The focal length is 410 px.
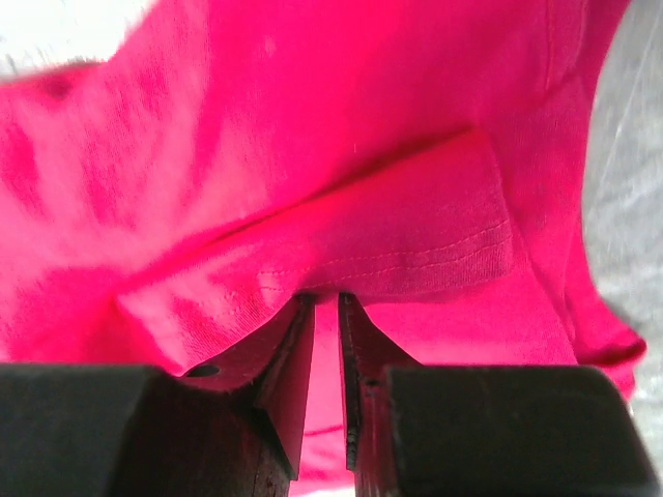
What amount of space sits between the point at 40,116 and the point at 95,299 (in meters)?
0.068

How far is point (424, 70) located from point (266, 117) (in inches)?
1.67

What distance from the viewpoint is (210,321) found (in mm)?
146

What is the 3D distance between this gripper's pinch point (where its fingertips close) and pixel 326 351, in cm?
2.7

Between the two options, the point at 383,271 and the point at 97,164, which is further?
the point at 383,271

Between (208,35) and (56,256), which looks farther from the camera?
(56,256)

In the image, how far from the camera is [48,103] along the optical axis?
10.1cm

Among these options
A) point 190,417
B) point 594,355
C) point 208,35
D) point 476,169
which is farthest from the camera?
point 594,355

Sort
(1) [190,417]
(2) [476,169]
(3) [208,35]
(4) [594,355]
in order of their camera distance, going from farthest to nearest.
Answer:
(4) [594,355] > (2) [476,169] > (3) [208,35] > (1) [190,417]

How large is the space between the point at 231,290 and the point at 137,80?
0.231 feet

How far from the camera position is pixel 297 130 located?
0.361ft

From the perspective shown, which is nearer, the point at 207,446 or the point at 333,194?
the point at 207,446

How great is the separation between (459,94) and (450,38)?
0.014m

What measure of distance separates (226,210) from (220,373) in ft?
0.202

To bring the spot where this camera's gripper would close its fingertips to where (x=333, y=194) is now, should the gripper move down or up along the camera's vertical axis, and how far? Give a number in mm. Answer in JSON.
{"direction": "up", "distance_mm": 34}

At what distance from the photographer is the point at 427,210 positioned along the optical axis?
12.2 centimetres

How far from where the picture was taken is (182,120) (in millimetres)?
103

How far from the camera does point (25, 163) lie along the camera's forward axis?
10.9cm

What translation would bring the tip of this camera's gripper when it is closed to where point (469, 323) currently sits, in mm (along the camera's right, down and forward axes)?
(54, 11, 4)

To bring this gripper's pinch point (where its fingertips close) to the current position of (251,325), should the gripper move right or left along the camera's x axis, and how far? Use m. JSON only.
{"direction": "left", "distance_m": 0.027}

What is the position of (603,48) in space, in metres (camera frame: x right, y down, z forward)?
(0.069, -0.052, 0.105)

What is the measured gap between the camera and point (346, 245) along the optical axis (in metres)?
0.128

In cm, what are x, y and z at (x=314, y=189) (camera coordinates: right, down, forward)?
(-0.8, -1.7, 12.2)

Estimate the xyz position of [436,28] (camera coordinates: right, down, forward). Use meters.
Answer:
(0.023, -0.052, 0.097)

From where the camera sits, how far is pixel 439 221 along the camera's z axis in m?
0.124

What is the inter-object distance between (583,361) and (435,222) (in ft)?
0.324

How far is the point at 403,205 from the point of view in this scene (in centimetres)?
12.2
